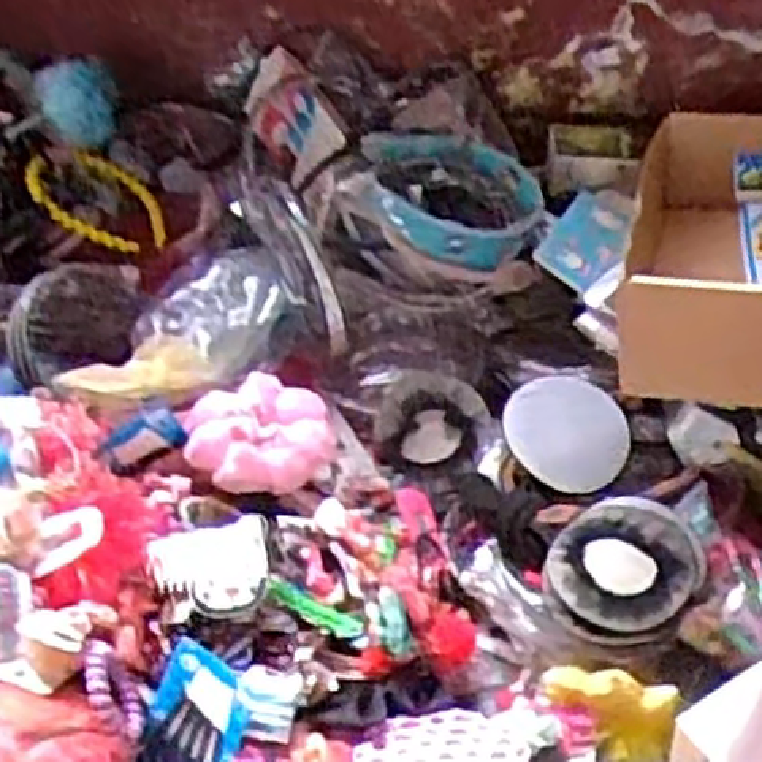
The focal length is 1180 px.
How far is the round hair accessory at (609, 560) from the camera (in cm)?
77.7
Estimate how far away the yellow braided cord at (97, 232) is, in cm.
108.4
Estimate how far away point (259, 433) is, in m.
0.806
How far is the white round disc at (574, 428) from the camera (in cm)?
85.5
